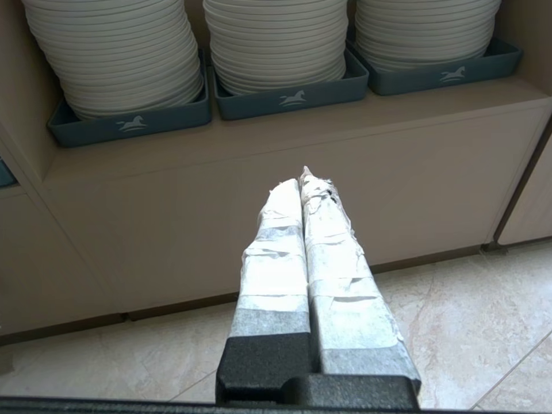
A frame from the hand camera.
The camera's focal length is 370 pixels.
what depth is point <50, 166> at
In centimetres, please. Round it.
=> 57 cm
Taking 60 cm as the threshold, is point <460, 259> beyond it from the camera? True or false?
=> true
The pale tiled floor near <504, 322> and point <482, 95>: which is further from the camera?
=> the pale tiled floor near <504, 322>
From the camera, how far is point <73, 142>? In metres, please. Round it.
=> 0.59 m
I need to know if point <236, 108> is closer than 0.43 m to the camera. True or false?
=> false
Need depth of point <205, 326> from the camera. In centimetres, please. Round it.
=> 80 cm
